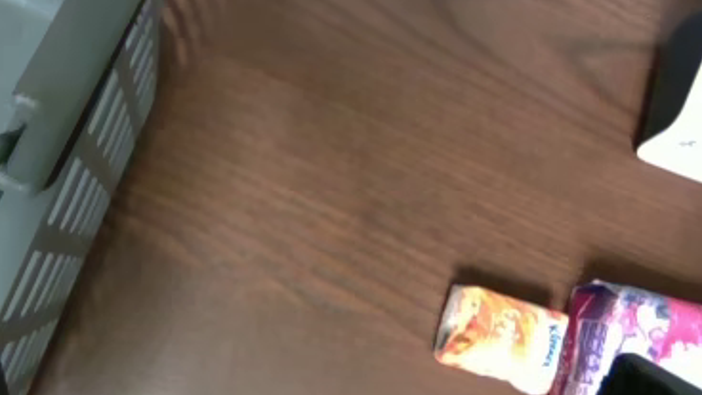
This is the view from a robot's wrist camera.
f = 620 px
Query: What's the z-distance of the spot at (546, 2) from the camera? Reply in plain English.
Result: The spot at (546, 2) is at a depth of 49.4 cm.
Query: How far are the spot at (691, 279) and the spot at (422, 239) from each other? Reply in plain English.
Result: The segment joining the spot at (691, 279) and the spot at (422, 239) has a length of 20.6 cm.
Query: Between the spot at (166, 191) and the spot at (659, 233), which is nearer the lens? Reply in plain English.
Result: Of the spot at (659, 233) and the spot at (166, 191), the shallower in depth is the spot at (166, 191).
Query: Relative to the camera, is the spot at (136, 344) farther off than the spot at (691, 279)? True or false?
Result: False.
